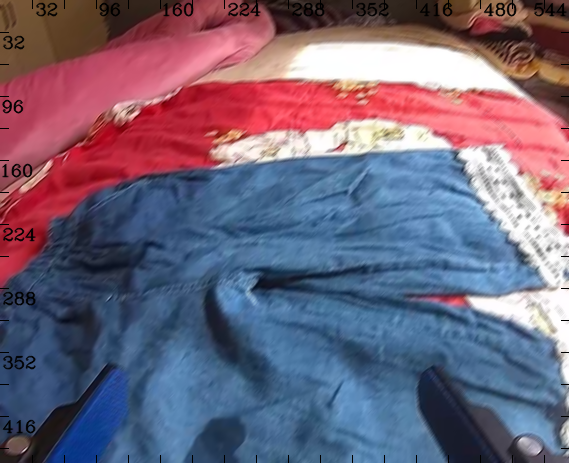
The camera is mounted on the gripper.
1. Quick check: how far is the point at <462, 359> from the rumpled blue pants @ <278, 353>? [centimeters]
Looks like 11 cm.
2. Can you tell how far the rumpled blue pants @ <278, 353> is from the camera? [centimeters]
The depth is 19 cm.
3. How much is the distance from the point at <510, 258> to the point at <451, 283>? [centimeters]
It comes to 7 cm.
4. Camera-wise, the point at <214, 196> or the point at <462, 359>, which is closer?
Pretty sure it's the point at <462, 359>.
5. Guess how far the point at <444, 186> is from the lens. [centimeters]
About 33 cm.
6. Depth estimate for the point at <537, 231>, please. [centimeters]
It's about 26 cm away.
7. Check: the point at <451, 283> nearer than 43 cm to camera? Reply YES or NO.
YES
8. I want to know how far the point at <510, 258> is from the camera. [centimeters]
Roughly 24 cm from the viewpoint.
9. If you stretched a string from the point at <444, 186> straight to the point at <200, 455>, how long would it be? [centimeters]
About 31 cm.
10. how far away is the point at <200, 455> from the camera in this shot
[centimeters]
16 cm from the camera.
